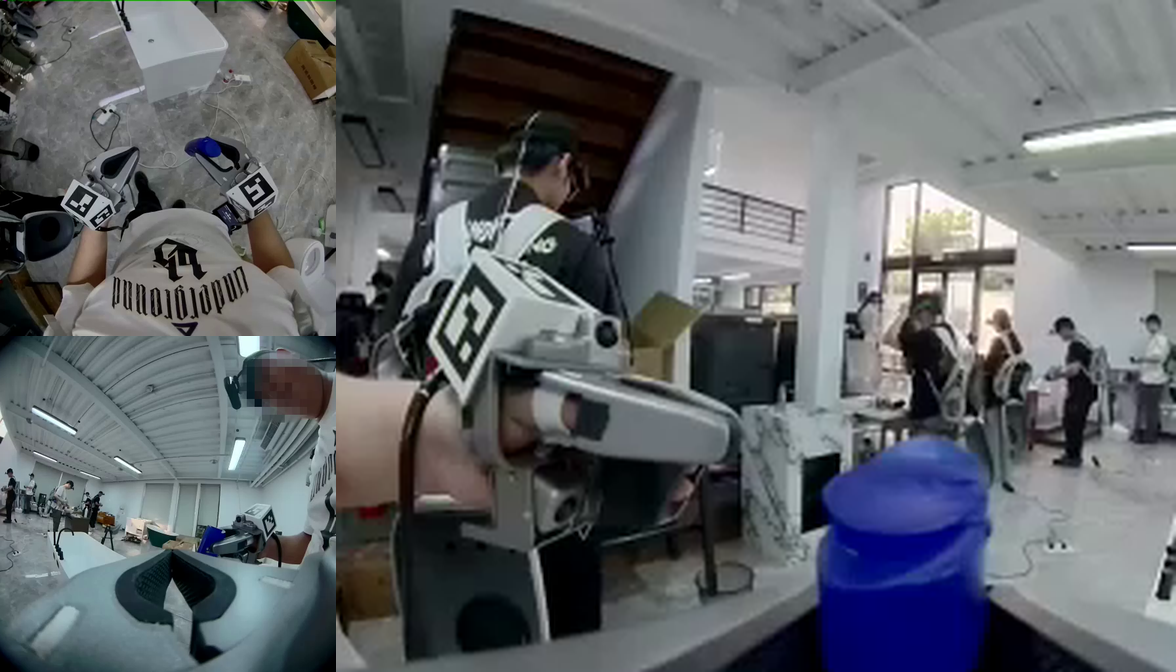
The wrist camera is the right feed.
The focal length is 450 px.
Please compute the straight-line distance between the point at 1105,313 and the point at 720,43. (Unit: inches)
About 204.9 inches
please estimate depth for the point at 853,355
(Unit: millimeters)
About 4127 millimeters
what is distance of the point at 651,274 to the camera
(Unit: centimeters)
About 306.4 centimeters
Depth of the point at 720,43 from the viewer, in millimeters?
About 2394 millimeters
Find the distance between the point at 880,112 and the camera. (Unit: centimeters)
About 319.4 centimeters
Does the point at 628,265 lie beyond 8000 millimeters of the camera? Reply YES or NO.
NO
